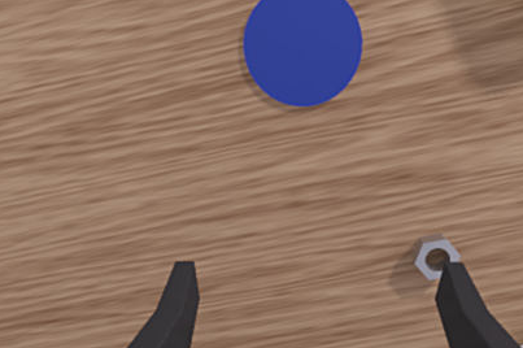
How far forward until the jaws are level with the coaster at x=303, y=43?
10.7in
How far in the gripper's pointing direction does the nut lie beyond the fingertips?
7.5in
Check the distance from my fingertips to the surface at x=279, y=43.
10.8in
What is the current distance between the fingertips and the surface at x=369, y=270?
11.1in
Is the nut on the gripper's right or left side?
right
